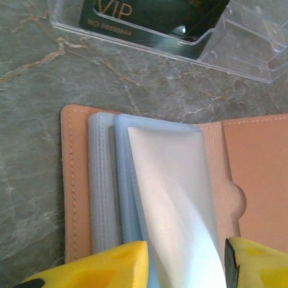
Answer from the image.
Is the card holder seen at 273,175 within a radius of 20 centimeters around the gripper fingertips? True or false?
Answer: True.
